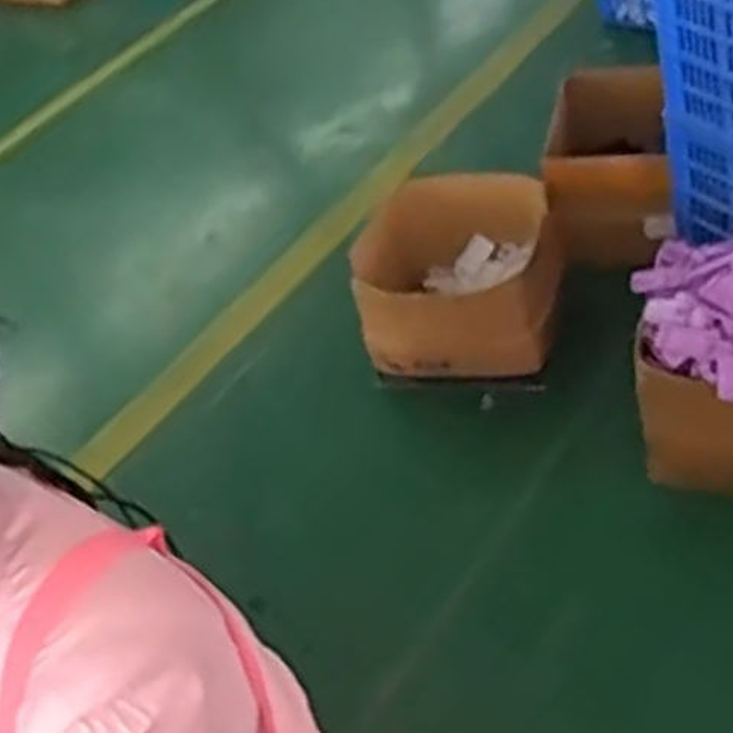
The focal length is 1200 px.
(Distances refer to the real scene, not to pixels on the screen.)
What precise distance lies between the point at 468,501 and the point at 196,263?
92.8cm

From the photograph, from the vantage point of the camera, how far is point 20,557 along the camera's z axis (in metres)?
0.852

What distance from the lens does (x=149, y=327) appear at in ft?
8.379

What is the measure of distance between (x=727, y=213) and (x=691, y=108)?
0.175 meters

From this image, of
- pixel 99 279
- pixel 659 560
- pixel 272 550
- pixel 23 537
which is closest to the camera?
pixel 23 537

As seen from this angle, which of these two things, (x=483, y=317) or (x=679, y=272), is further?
(x=483, y=317)

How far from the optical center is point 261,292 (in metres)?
2.276

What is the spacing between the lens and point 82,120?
275.3cm

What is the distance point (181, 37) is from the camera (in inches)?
111.52

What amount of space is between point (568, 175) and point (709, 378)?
20.53 inches

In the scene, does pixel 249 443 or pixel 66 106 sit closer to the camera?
pixel 249 443

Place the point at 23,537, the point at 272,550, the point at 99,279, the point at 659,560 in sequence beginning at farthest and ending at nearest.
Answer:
the point at 99,279, the point at 272,550, the point at 659,560, the point at 23,537

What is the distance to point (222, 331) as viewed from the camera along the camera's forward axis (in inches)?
89.53

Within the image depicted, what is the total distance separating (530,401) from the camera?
1.953 meters

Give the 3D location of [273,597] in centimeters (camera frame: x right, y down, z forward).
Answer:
(-13.5, 34.6, 185.0)

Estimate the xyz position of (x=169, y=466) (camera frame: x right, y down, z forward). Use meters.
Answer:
(-0.295, 0.152, 1.893)

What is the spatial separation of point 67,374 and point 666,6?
4.832 ft

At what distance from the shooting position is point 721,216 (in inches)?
73.20

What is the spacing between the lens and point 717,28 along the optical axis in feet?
5.450

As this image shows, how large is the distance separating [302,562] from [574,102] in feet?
3.183

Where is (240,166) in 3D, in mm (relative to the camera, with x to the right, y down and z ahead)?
(-273, -444, 2714)

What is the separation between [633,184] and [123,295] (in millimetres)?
1121

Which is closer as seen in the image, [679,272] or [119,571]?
[119,571]
